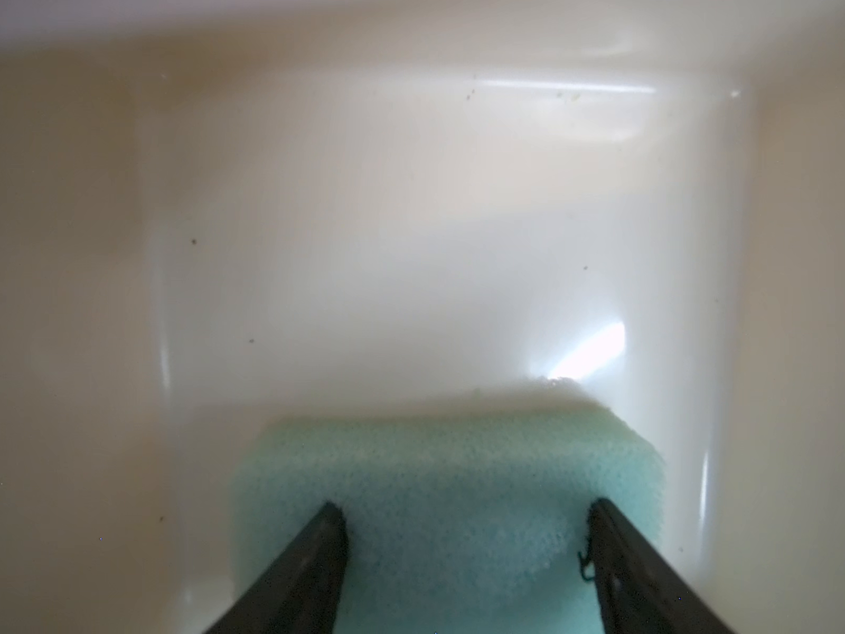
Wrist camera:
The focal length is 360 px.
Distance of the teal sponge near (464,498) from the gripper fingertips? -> 0.9 cm
